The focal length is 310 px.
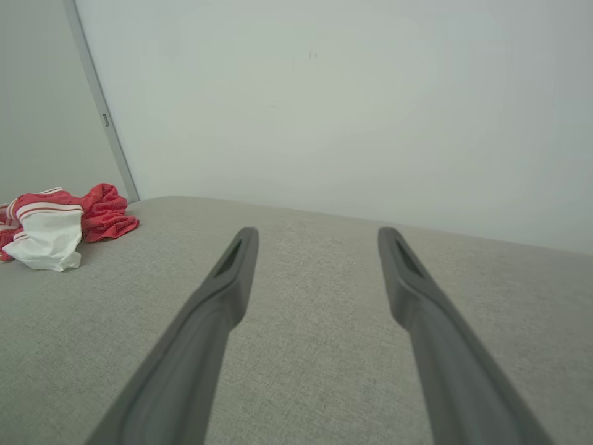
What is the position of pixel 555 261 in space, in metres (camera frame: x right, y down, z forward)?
(0.302, 0.045, 0.326)

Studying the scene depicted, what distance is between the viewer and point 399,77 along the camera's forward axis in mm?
503

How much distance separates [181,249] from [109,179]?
719mm

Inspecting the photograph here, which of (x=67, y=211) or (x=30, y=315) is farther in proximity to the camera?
(x=67, y=211)

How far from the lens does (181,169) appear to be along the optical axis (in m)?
0.890

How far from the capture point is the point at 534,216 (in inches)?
18.95

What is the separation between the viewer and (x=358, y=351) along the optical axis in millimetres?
243

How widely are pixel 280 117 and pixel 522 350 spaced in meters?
0.583

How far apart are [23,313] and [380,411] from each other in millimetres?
395

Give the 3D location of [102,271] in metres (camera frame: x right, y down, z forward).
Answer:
(-0.250, 0.063, 0.399)

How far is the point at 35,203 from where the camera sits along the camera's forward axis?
1.433ft

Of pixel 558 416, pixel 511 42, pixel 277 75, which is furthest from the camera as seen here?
pixel 277 75

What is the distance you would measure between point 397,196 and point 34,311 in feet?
1.887

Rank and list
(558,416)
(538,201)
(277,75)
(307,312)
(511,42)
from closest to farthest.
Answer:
(558,416) → (307,312) → (511,42) → (538,201) → (277,75)

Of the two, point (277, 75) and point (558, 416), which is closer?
point (558, 416)

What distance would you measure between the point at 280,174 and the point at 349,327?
50.4 cm

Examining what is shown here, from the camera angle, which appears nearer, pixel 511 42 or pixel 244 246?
pixel 244 246

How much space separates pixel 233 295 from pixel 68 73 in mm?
1046

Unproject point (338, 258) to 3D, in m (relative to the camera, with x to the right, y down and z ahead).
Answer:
(0.052, 0.044, 0.366)

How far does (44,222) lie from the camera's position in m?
0.430

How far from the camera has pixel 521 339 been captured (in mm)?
232

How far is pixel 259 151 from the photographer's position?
2.368 feet

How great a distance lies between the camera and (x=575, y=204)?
0.444 metres
